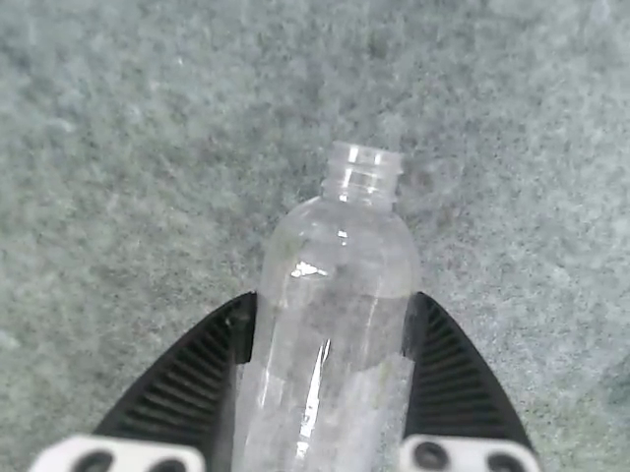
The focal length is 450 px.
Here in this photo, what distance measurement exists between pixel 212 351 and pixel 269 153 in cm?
6.1

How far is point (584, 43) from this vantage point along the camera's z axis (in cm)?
14.2

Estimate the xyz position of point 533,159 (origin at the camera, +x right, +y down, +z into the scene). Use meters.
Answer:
(0.073, -0.025, 0.149)

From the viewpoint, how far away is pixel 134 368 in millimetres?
145

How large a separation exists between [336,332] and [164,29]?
100mm

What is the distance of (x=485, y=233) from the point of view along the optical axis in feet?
0.50

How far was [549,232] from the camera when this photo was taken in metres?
0.16

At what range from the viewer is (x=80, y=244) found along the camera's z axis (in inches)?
5.25

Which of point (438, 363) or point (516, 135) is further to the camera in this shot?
point (516, 135)

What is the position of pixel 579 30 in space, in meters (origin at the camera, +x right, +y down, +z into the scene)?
(0.084, -0.064, 0.141)

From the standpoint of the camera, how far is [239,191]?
136 mm

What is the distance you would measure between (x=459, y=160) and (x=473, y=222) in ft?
0.07

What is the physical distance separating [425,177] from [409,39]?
0.137ft

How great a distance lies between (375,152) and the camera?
0.14 meters

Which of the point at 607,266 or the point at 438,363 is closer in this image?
the point at 438,363

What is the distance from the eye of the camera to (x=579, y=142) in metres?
0.15
